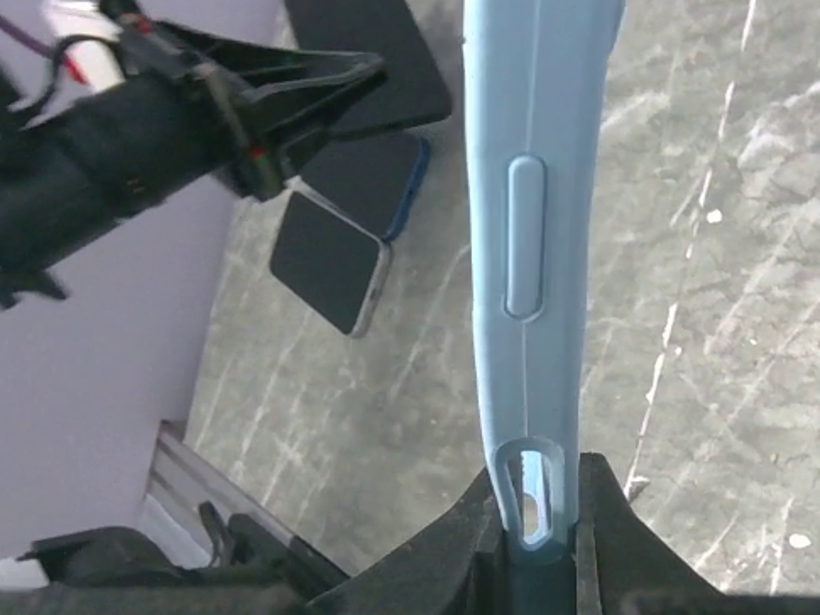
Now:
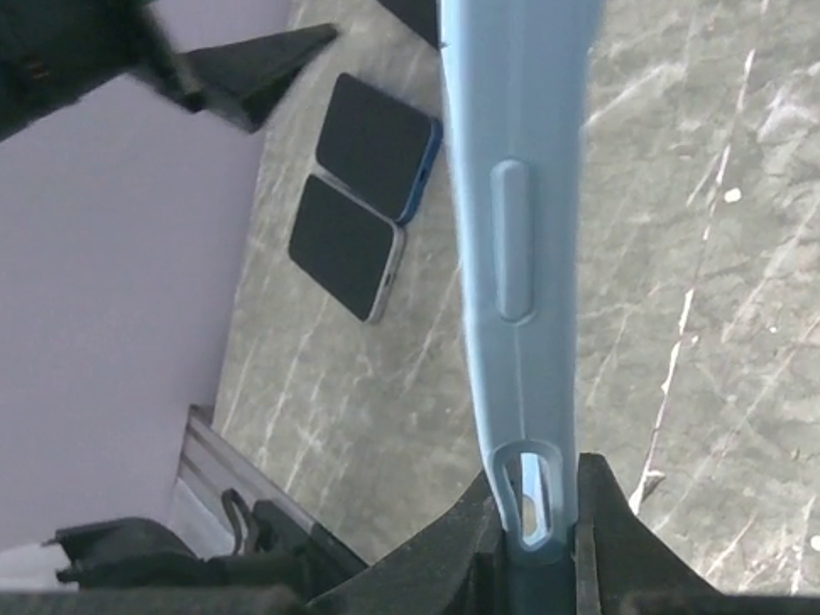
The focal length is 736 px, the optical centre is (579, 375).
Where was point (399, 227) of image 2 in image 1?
[385, 243]
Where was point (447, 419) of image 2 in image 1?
[432, 431]
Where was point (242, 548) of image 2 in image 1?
[218, 561]
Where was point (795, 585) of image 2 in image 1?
[775, 581]
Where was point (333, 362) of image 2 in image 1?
[315, 375]
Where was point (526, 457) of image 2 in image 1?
moved
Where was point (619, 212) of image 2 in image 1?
[605, 230]
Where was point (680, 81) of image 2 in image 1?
[664, 110]
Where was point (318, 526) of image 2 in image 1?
[297, 538]
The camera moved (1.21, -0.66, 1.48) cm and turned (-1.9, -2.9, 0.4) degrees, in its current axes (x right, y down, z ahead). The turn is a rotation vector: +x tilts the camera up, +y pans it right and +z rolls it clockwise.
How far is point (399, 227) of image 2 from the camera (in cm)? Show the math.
In image 1: (385, 243)
Lens distortion: small
With the camera's turn undone = (385, 243) rotated by (1.9, 2.9, -0.4) degrees = (422, 221)
Parallax in x = 422 - 399 = 23 px
Pixels from centre = 422 - 579 = -157 px
Depth = (focal length * move right - pixels from centre * move ahead) / parallax = (736 * 1.21 - (-157) * 1.48) / 23 = (890.56 - (-232.36)) / 23 = 1122.92 / 23 = 48.8 cm
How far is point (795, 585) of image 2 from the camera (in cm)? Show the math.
In image 1: (775, 581)
Lens distortion: small
With the camera's turn undone = (775, 581) rotated by (1.9, 2.9, -0.4) degrees = (815, 556)
Parallax in y = 556 - 585 = -29 px
Pixels from centre = 556 - 375 = 181 px
Depth = (focal length * move down - pixels from centre * move ahead) / parallax = (736 * (-0.66) - 181 * 1.48) / (-29) = (-485.76 - 267.88) / (-29) = -753.64 / (-29) = 26.0 cm
